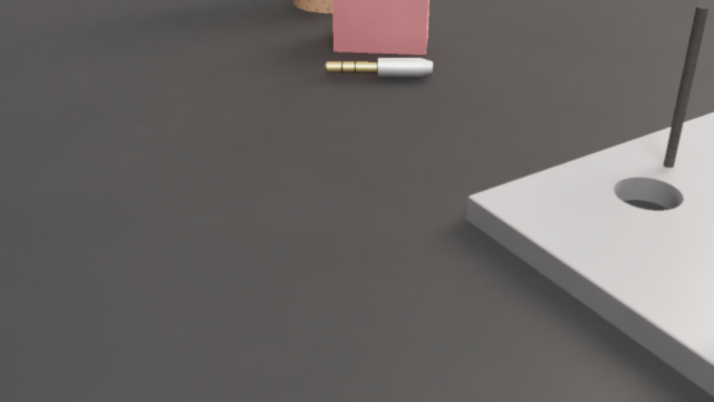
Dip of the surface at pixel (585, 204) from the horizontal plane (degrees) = 0
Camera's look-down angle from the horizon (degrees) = 31
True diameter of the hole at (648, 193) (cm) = 2.7
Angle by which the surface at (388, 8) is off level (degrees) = 90
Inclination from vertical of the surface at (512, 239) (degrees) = 0
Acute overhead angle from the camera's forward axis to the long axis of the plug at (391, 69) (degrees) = 88
